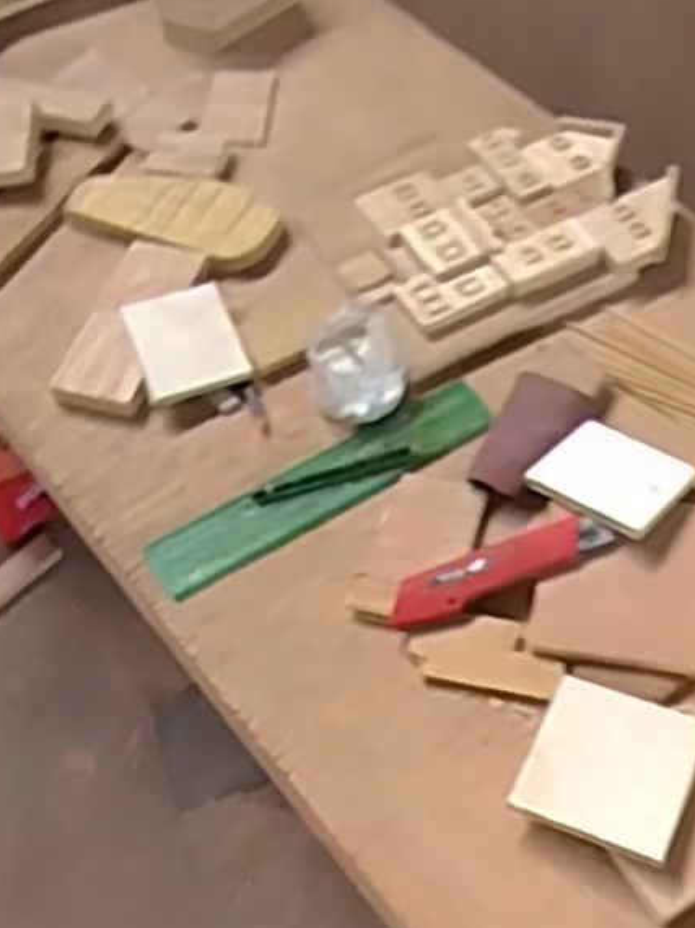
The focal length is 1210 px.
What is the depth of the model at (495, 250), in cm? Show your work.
Edges: (385, 310), (674, 166)
True span across the view ≈ 25.7 cm
Span in pixels = √((674 − 385)² + (310 − 166)²) = 323 px
Depth = focal length × true span ÷ span in pixels = 1210 × 25.7 ÷ 323 = 96.3 cm
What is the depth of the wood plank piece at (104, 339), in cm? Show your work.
Edges: (166, 245), (90, 412)
True span across the view ≈ 13.6 cm
Span in pixels = √((166 − 90)² + (412 − 245)²) = 183 px
Depth = focal length × true span ÷ span in pixels = 1210 × 13.6 ÷ 183 = 89.9 cm
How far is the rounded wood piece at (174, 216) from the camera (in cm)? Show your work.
Edges: (81, 183), (276, 247)
True span across the view ≈ 16.6 cm
Span in pixels = √((276 − 81)² + (247 − 183)²) = 205 px
Depth = focal length × true span ÷ span in pixels = 1210 × 16.6 ÷ 205 = 98.0 cm
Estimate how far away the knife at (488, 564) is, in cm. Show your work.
Edges: (388, 622), (614, 531)
True span across the view ≈ 15.6 cm
Span in pixels = √((614 − 388)² + (622 − 531)²) = 244 px
Depth = focal length × true span ÷ span in pixels = 1210 × 15.6 ÷ 244 = 77.4 cm
